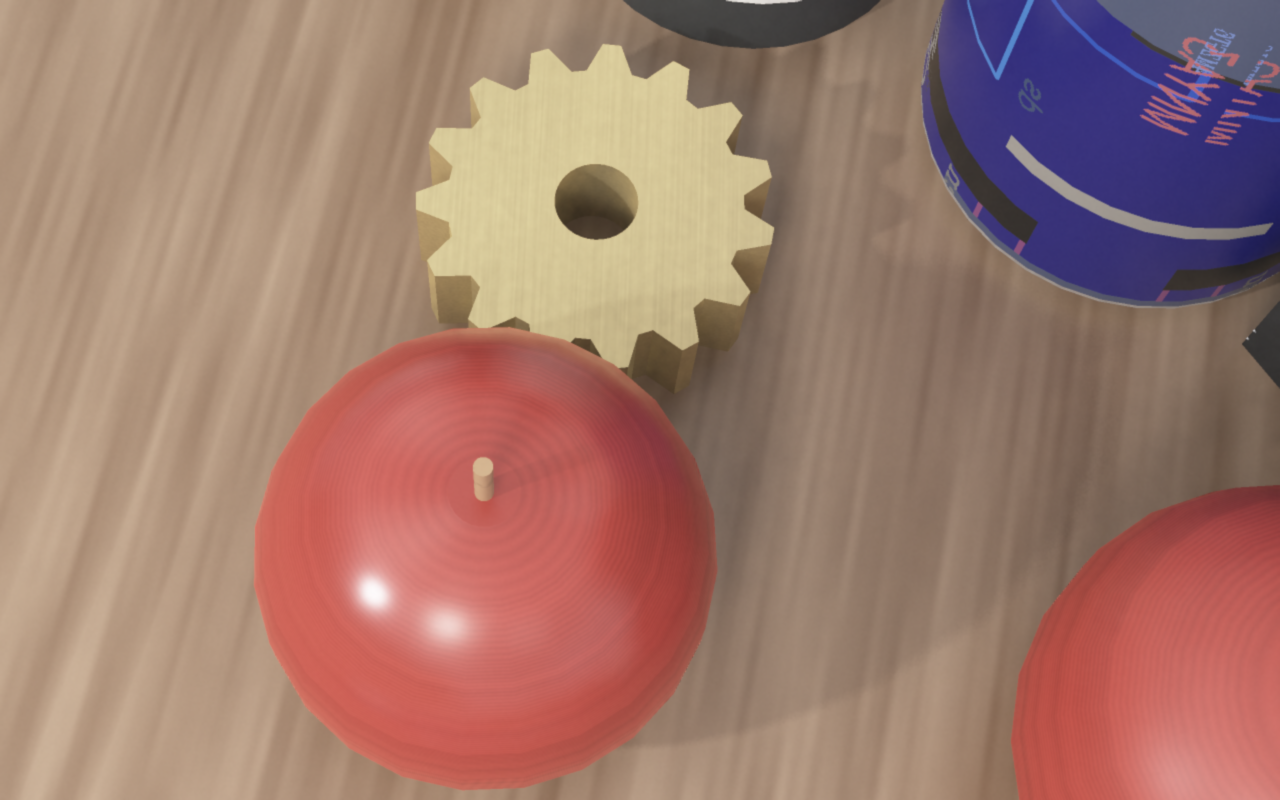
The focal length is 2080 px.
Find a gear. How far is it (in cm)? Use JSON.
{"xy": [613, 175], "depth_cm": 33.2}
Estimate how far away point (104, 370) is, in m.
0.333
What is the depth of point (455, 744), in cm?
27.2
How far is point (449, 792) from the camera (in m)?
0.313
